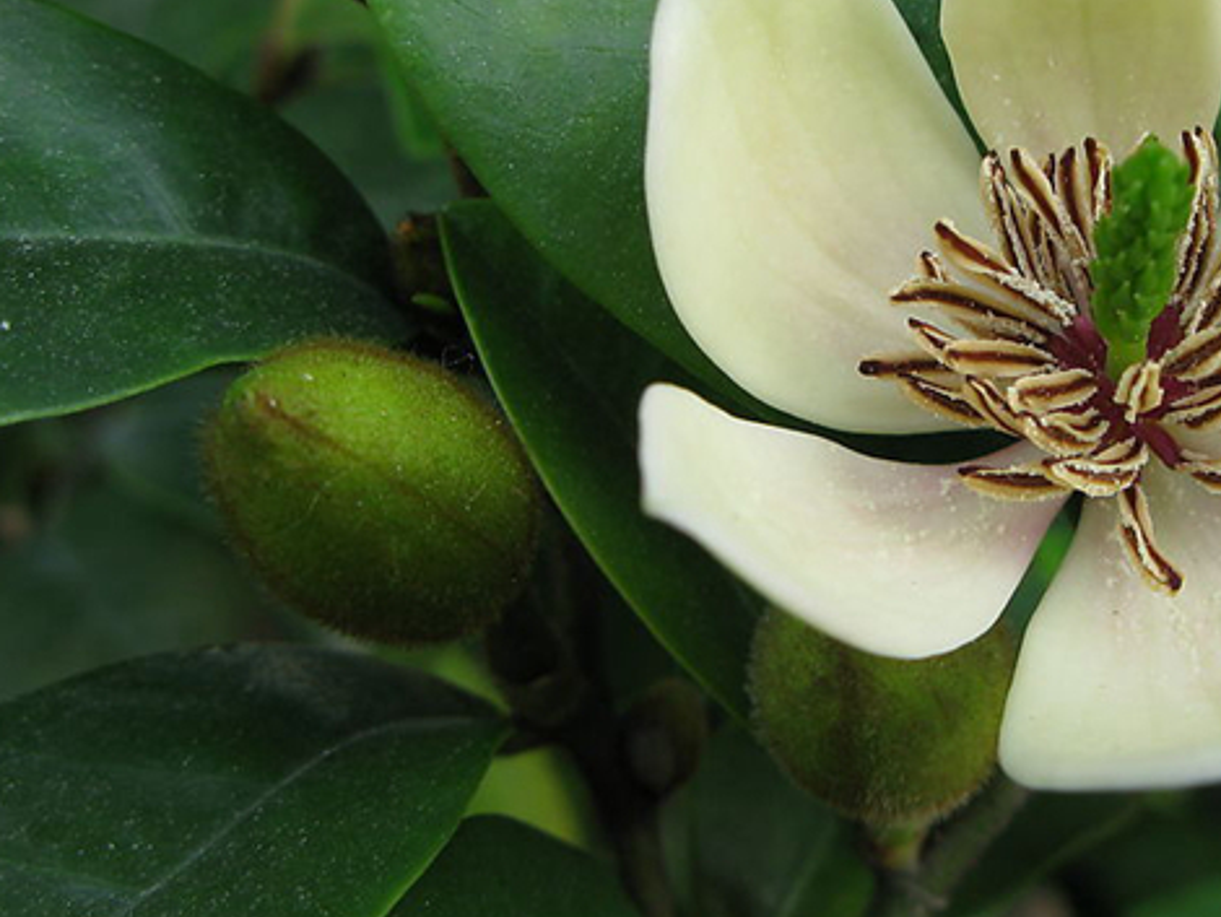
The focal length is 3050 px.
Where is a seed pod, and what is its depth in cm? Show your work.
Position in the image: (372, 492)
Endpoints: (227, 393), (518, 588)
Apparent span = sqrt((518 - 227)^2 + (588 - 393)^2) = 350 px
Physical span: about 1.4 cm
Distance from the camera = focal length * physical span / apparent span = 3050 * 1.4 / 350 = 12.2 cm
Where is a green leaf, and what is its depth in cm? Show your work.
Position in the image: (593, 440)
Endpoints: (463, 206), (744, 715)
Apparent span = sqrt((744 - 463)^2 + (715 - 206)^2) = 581 px
Physical span: about 2.4 cm
Distance from the camera = focal length * physical span / apparent span = 3050 * 2.4 / 581 = 12.6 cm
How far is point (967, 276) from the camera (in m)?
0.134
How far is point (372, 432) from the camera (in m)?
0.118
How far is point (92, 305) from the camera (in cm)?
12.3
